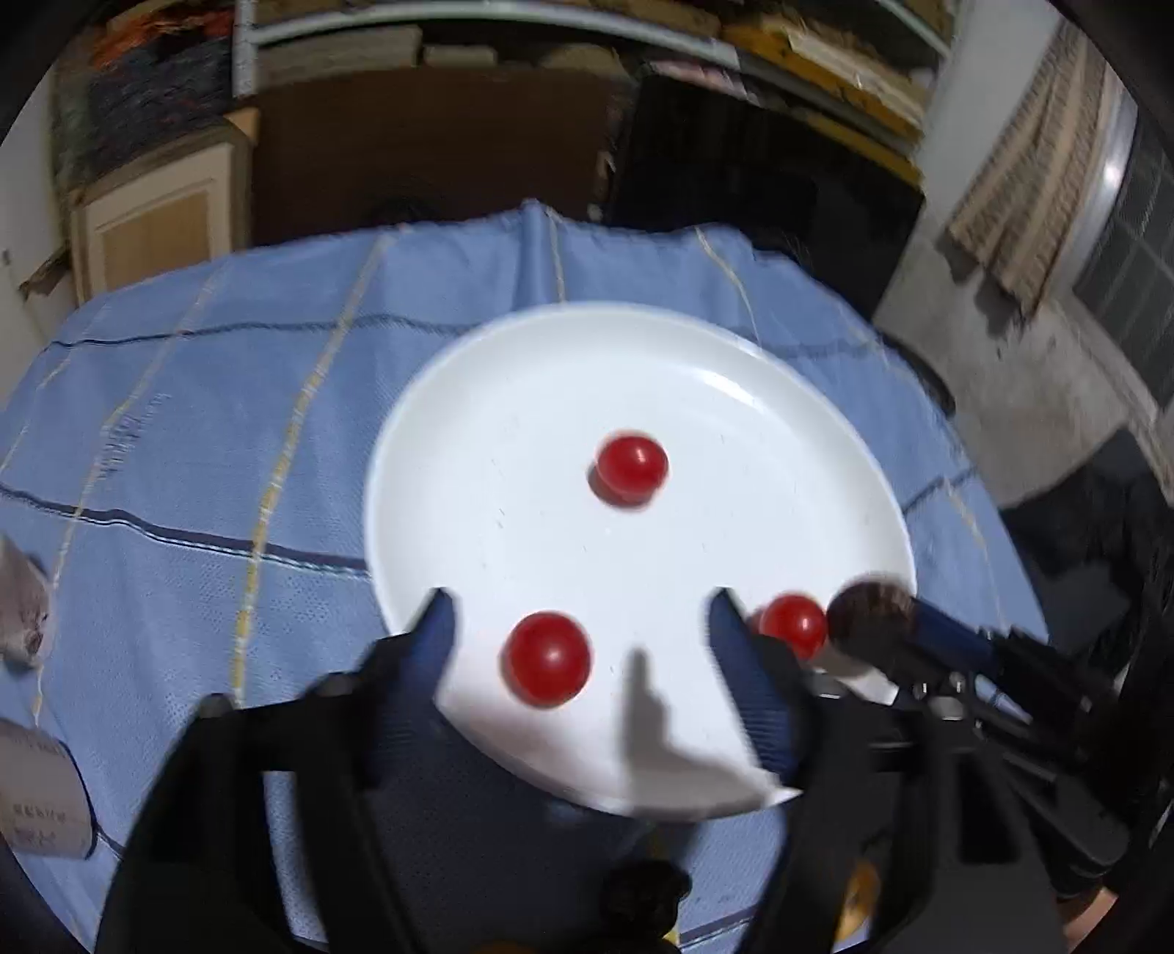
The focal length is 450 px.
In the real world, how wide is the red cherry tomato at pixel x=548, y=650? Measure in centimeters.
3
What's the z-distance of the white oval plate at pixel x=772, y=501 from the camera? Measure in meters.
0.22
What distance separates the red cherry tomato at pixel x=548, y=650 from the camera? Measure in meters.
0.13
